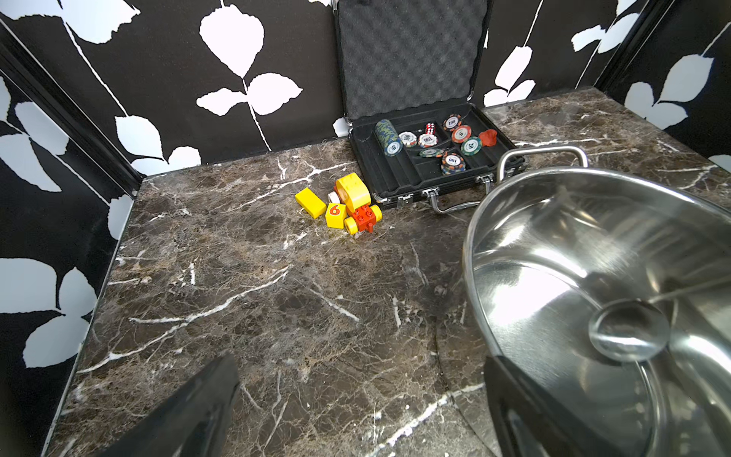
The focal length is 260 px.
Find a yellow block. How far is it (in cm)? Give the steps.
Location: (313, 205)
Edge pixels: (300, 191), (322, 214)
Apparent size = sqrt((322 - 300)^2 + (214 - 191)^2) = 32 px
Real size: about 6.0 cm
Depth = focal length * real size / apparent size = 260 * 6.0 / 32 = 48.8 cm
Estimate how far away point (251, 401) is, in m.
0.30
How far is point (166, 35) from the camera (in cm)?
40.7
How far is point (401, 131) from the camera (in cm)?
56.9
